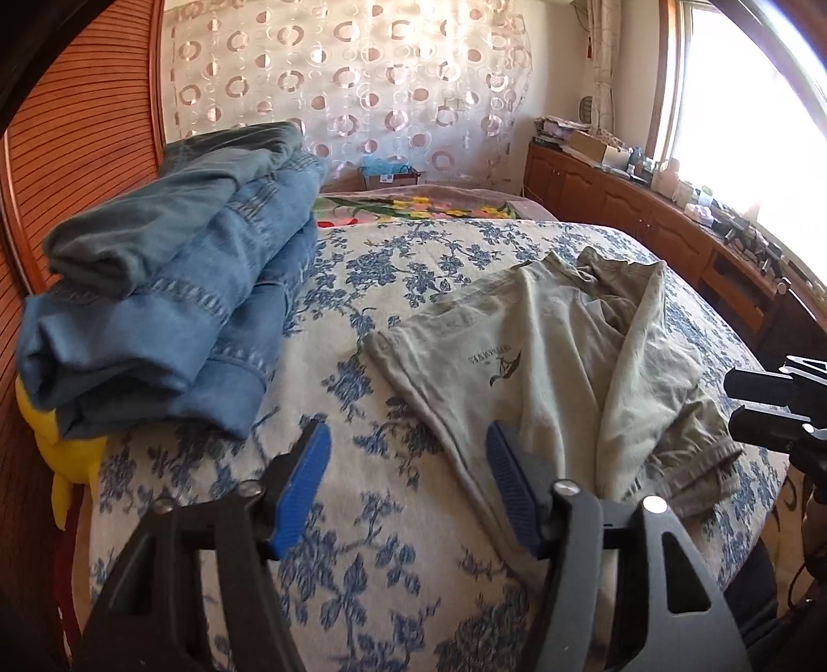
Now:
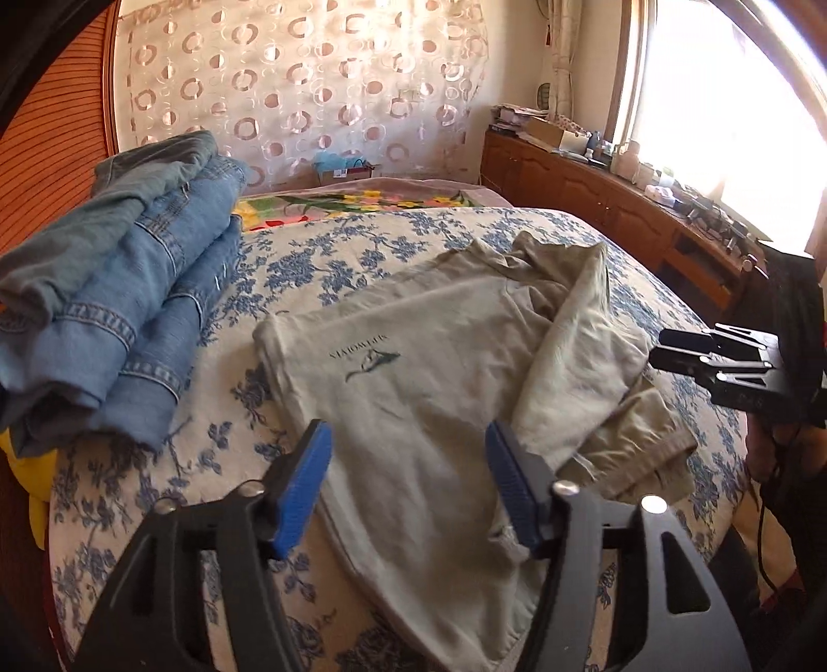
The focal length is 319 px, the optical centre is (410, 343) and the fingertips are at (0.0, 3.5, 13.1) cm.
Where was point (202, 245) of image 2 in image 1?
[288, 235]
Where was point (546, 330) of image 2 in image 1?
[620, 339]
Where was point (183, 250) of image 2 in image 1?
[274, 237]
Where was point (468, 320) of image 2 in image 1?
[550, 328]
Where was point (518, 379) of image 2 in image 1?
[598, 383]
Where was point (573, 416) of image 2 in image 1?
[650, 416]
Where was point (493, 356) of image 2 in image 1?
[575, 362]
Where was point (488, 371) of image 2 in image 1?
[572, 375]
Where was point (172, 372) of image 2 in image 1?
[265, 359]
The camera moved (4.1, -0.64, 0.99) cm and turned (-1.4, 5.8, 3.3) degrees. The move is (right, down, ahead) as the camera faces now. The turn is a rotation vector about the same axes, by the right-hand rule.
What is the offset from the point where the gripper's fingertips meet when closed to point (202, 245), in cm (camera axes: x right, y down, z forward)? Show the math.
Same point in image 1: (288, 235)
Lens distortion: too large to triangulate
Estimated depth ≈ 19.7 cm
Right of the camera ≈ -15.9 cm
Down from the camera ≈ -7.5 cm
From the fingertips = (right, down, depth) - fingertips = (-15.9, -7.5, 19.7) - (0.0, 3.5, 13.1) = (-15.9, -11.0, 6.6) cm
Would closing now pinch that exact spot? no
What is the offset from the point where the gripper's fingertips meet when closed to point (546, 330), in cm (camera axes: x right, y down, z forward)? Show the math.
Same point in image 1: (620, 339)
Lens distortion: too large to triangulate
Estimated depth ≈ 21.7 cm
Right of the camera ≈ 9.9 cm
Down from the camera ≈ -1.0 cm
From the fingertips = (right, down, depth) - fingertips = (9.9, -1.0, 21.7) - (0.0, 3.5, 13.1) = (9.9, -4.5, 8.6) cm
Would closing now pinch that exact spot? no
